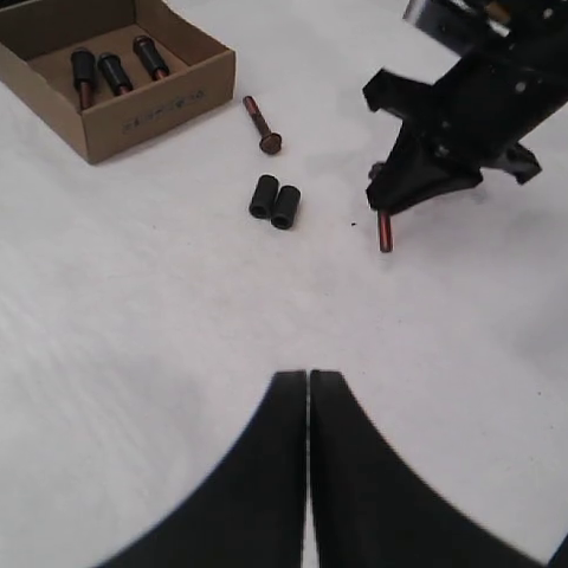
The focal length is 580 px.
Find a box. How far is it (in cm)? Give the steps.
Pixel: (31, 38)
Edge pixels: (20, 98), (187, 22)
Apparent span = sqrt((187 - 20)^2 + (98 - 22)^2) = 183 px
Physical span ≈ 16.2 cm
Depth = focal length * physical span / apparent span = 580 * 16.2 / 183 = 51.3 cm
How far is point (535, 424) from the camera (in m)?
0.398
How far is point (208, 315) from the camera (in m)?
0.408
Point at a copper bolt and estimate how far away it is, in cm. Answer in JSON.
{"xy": [383, 218], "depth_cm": 43.6}
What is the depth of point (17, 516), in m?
0.316
